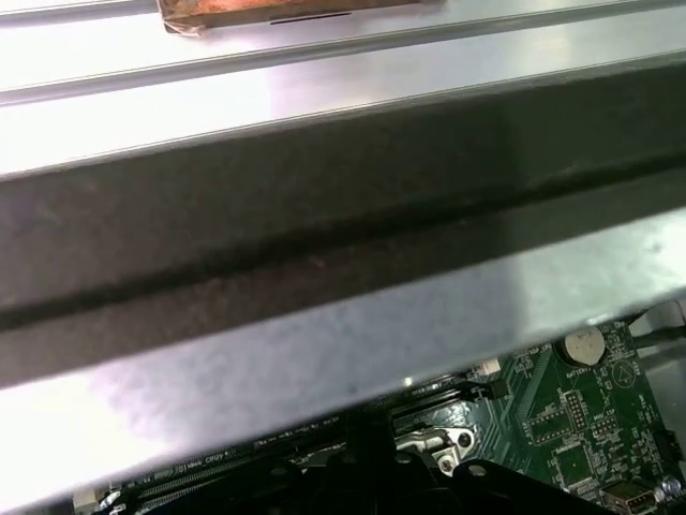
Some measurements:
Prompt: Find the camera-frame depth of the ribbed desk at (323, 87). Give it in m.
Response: 0.219 m

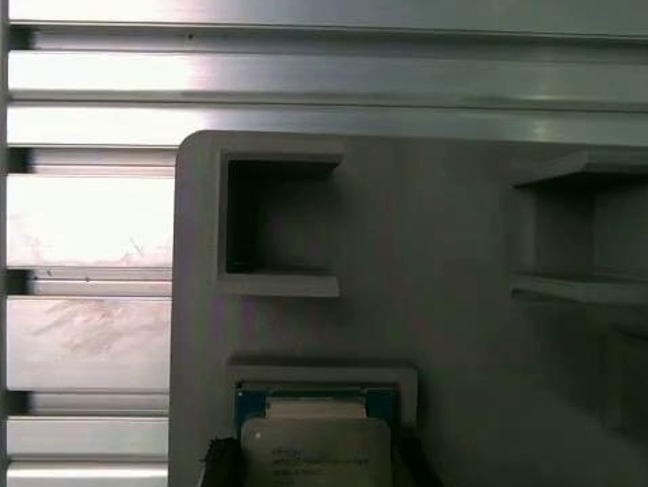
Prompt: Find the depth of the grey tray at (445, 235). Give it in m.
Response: 0.176 m

